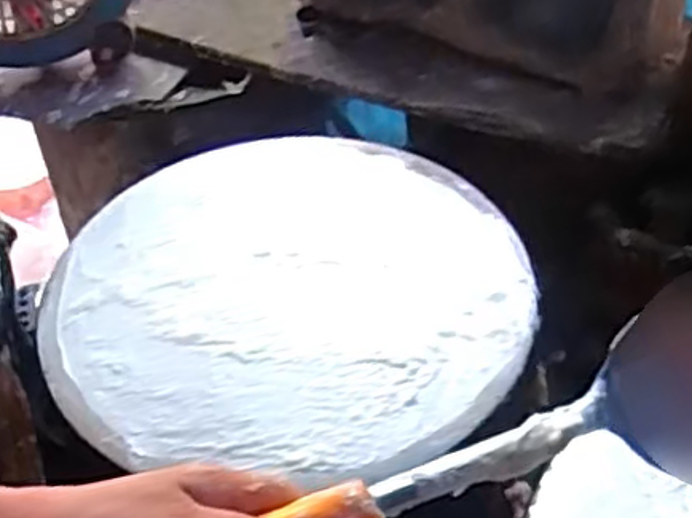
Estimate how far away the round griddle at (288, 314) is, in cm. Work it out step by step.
Edges: (36, 317), (541, 317)
True span ≈ 40.2 cm
Span in the image = 541 − 36 = 505 px
Focal length ≈ 920 px
Depth = focal length × true span ÷ span in the image = 920 × 40.2 ÷ 505 = 73.2 cm
